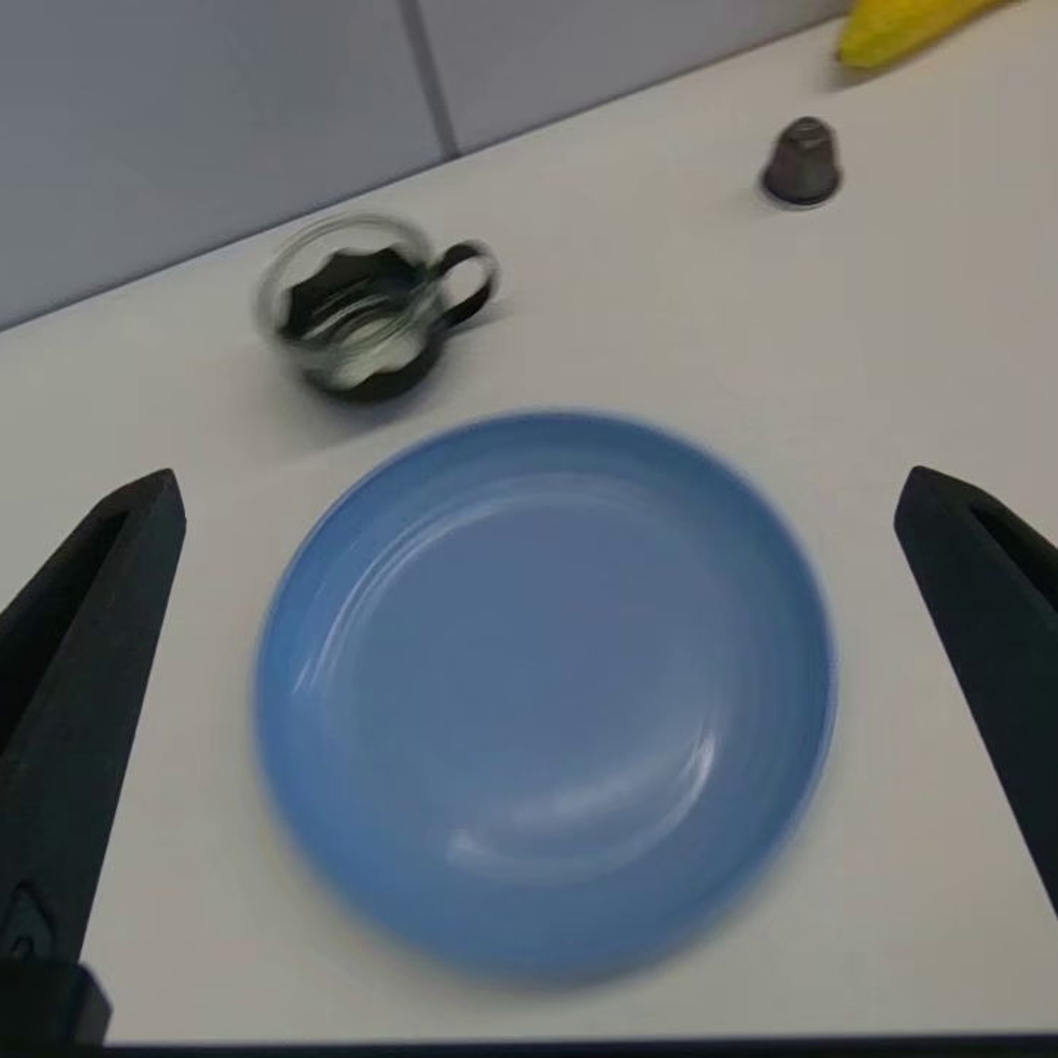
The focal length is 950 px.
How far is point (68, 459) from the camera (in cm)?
45.5
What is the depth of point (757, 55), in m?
0.484
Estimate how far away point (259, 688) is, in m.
0.342
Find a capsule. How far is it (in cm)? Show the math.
Position in the image: (801, 162)
Edges: (772, 148), (841, 184)
Size in pixels = √((841 − 772)² + (184 − 148)²) = 78 px
Physical size ≈ 3.5 cm
Depth = focal length × physical size ÷ size in pixels = 950 × 3.5 ÷ 78 = 42.6 cm
